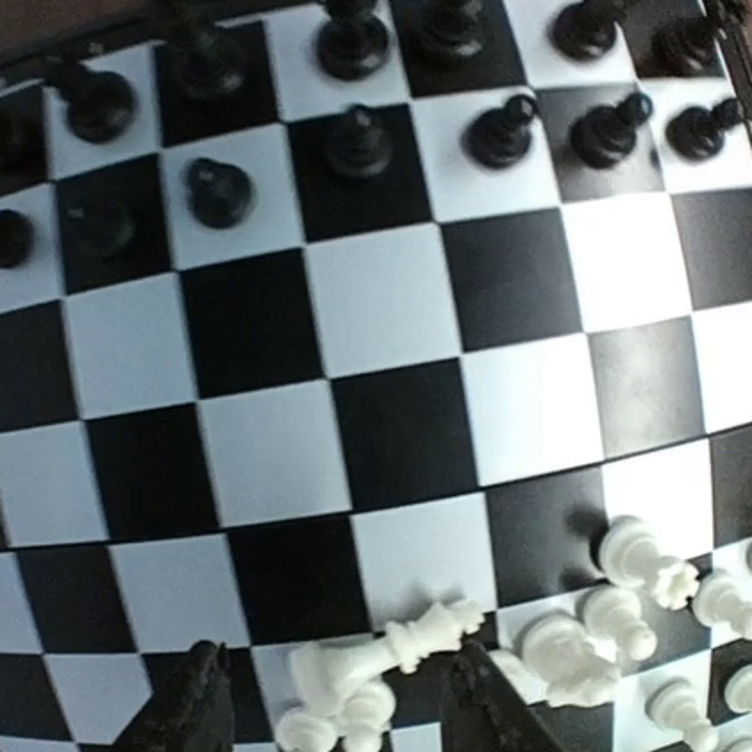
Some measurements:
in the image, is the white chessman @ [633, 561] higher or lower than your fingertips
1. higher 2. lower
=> 1. higher
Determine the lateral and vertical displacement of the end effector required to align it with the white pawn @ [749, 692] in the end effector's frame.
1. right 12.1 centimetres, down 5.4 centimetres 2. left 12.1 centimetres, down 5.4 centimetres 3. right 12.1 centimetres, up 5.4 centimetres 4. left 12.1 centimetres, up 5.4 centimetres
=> 1. right 12.1 centimetres, down 5.4 centimetres
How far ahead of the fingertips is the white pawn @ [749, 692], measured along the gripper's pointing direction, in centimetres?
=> 1.5 centimetres.
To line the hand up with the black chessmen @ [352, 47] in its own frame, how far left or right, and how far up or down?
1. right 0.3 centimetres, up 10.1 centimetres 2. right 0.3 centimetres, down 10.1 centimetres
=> 1. right 0.3 centimetres, up 10.1 centimetres
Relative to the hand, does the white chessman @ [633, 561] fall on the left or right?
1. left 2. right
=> 2. right
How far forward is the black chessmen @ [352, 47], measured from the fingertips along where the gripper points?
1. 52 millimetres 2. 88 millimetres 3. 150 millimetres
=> 2. 88 millimetres
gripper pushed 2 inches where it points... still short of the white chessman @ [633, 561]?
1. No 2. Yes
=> 1. No
